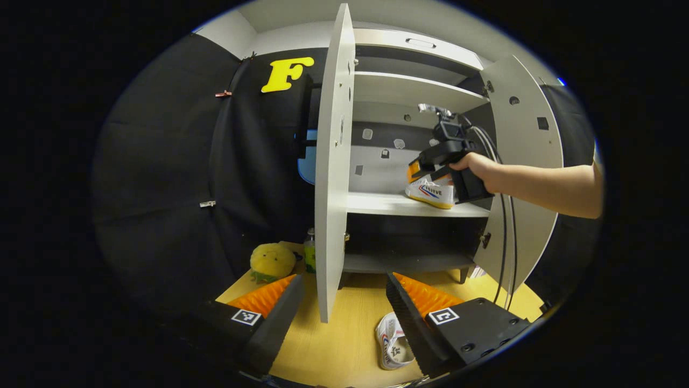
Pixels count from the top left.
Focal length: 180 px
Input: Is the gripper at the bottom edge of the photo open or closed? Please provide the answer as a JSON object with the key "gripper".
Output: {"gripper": "open"}
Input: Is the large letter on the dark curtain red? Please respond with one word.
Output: No
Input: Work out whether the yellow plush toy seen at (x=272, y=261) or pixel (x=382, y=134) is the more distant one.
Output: Pixel (x=382, y=134).
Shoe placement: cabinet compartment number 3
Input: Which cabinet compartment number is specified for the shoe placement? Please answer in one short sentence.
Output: The specified cabinet compartment number is 3.
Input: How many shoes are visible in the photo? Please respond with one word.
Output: Two
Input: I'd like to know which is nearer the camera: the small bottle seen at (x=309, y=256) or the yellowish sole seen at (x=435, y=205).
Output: The yellowish sole.
